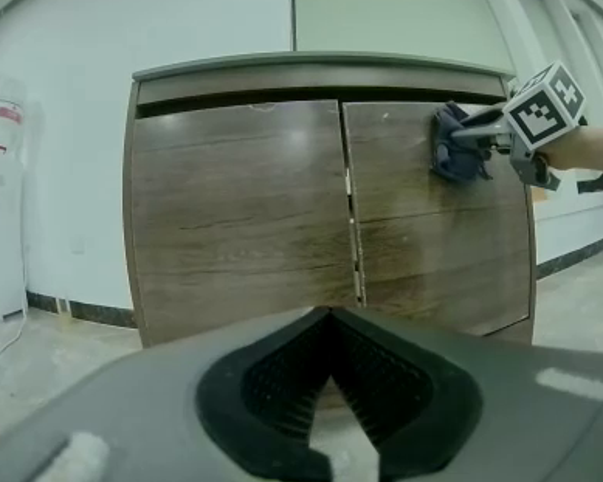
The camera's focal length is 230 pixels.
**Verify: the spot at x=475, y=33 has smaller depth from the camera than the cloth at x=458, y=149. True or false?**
false

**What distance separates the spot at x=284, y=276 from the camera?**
36.2 cm

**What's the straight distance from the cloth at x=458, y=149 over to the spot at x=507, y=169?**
14.6 cm

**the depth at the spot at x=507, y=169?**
33.7 cm

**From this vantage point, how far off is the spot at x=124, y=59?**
80.1 cm

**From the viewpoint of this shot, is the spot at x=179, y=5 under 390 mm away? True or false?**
false

